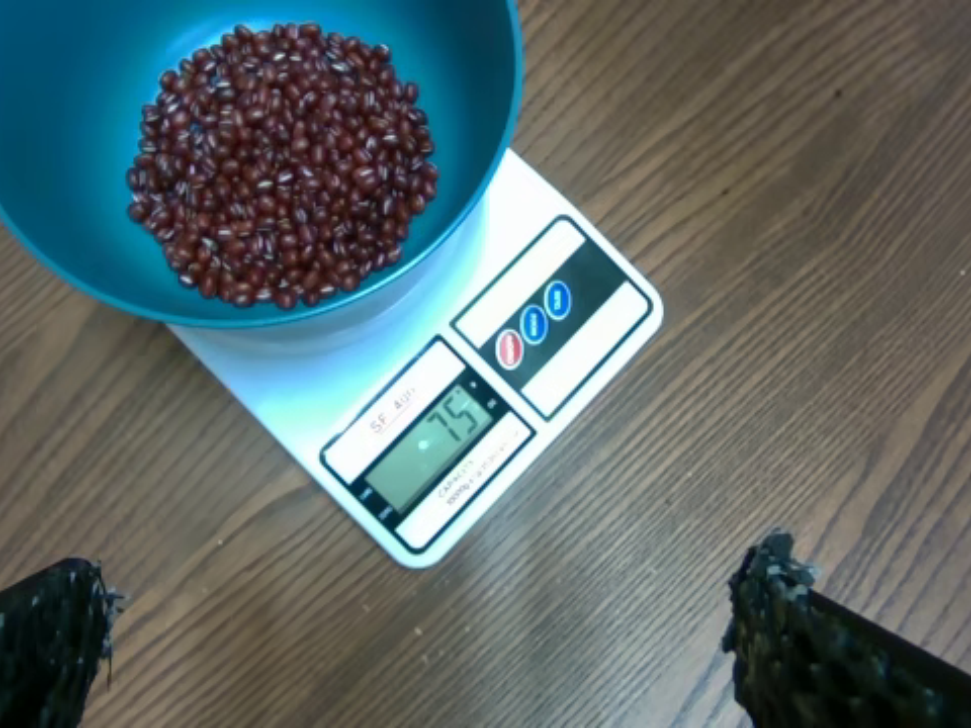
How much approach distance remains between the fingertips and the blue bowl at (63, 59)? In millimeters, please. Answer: Close to 181 millimeters.
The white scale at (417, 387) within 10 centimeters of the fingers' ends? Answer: no
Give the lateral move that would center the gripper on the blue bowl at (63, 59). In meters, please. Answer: It comes to 0.127 meters left.
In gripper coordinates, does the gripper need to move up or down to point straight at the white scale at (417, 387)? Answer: Move the gripper down.
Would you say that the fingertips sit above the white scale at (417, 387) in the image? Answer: No.
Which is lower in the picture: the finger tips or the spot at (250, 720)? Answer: The spot at (250, 720) is lower in the picture.
